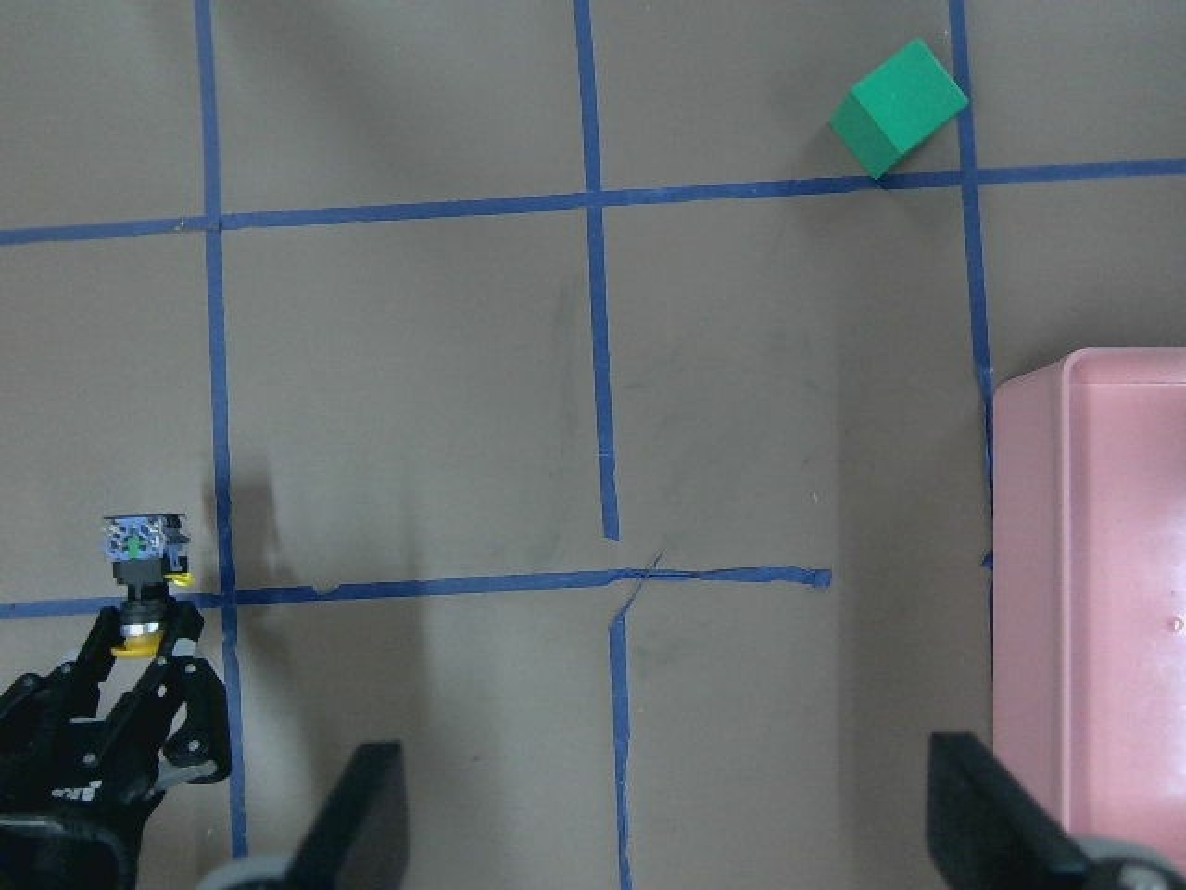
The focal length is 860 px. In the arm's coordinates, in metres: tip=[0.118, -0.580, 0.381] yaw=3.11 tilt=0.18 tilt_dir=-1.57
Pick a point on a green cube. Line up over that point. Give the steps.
Green cube: pixel (886, 115)
Where the gripper would land: (626, 584)
Gap right in the picture ≈ 0.152 m
Gap up in the picture ≈ 0.265 m
Picture right, in the arm's axes = (cos(yaw), sin(yaw)) = (cos(3.11), sin(3.11)) = (-1.000, 0.032)
Picture up, in the arm's axes = (-sin(yaw), cos(yaw)) = (-0.032, -1.000)
Move = gap right * picture right + gap up * picture up = 0.152 * (-1.000, 0.032) + 0.265 * (-0.032, -1.000) = (-0.160, -0.260) m
Goal = tip + move = (0.118, -0.580) + (-0.160, -0.260) = (-0.042, -0.840) m
Distance to move = sqrt((-0.160)^2 + (-0.260)^2) = 0.305 m
Lined up before moving (within 0.02 m)? 0.305 >= 0.02, so no
